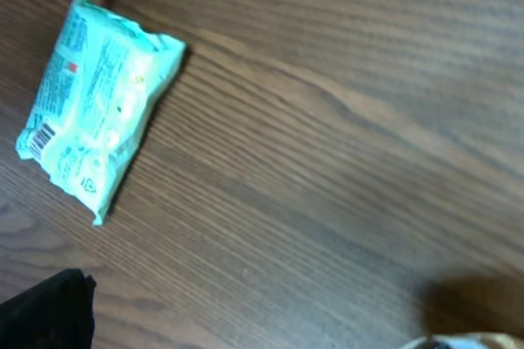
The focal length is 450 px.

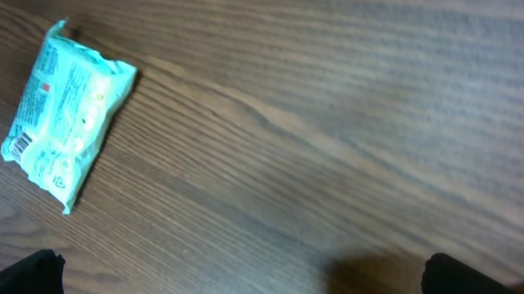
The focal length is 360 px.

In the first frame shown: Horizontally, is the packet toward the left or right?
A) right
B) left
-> B) left
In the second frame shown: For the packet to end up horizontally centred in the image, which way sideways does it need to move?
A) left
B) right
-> B) right
